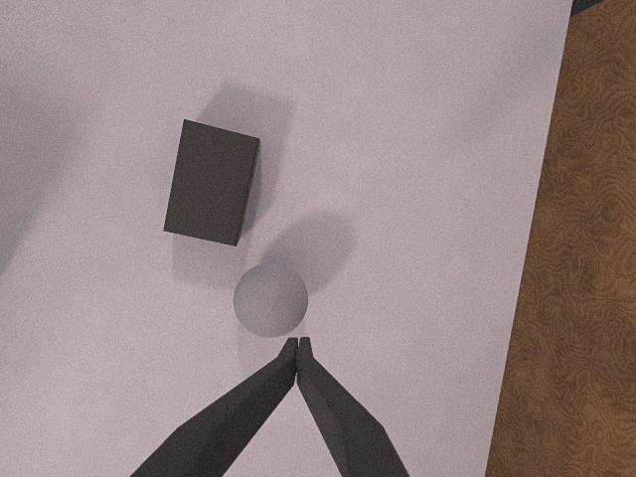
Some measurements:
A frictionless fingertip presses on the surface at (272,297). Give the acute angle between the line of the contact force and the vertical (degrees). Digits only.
22
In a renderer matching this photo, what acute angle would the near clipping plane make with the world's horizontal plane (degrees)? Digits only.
12
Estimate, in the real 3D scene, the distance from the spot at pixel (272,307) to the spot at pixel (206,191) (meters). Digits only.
0.071
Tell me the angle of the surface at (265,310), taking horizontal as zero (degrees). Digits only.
8
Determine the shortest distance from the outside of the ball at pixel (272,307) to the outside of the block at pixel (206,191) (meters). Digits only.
0.015
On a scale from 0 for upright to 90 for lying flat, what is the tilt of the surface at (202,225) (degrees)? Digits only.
90
